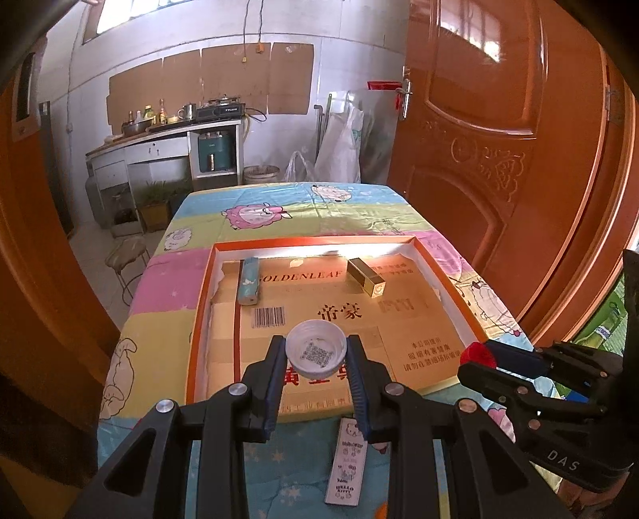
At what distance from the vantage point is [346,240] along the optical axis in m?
0.344

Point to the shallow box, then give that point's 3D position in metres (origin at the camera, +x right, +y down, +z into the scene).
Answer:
[202, 319], at (-0.117, 0.042, 0.228)

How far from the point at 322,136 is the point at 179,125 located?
1.112 m

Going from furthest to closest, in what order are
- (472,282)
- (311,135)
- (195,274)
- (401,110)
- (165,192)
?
(311,135)
(165,192)
(401,110)
(472,282)
(195,274)

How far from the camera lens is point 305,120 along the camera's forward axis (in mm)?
1713

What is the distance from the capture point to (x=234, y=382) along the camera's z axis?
0.201 m

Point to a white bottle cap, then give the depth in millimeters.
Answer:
(316, 353), 117 millimeters

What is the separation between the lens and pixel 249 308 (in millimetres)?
262

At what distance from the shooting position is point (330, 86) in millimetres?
1562

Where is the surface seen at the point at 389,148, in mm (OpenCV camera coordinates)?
(455, -827, 1351)

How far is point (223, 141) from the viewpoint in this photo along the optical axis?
137.2cm

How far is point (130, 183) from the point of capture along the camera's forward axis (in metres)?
1.273

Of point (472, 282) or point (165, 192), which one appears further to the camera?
point (165, 192)

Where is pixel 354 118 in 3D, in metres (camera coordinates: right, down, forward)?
(0.207, -0.907, 1.162)

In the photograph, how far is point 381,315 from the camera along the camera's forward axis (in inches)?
10.71

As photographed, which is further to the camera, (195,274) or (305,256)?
(305,256)

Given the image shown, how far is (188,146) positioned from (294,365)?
1654 millimetres

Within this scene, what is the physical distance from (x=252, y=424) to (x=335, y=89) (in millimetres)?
2229

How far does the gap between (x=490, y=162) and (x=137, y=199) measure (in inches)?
80.67
